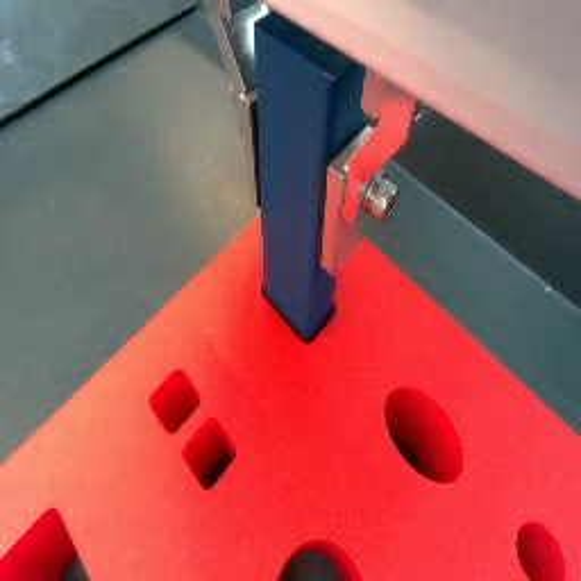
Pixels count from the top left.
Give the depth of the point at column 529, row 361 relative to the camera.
0.225 m

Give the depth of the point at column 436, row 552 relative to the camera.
0.141 m

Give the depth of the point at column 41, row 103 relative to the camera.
0.325 m

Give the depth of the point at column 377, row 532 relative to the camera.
0.143 m

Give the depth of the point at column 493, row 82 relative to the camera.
0.065 m

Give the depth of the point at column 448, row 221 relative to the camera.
0.272 m

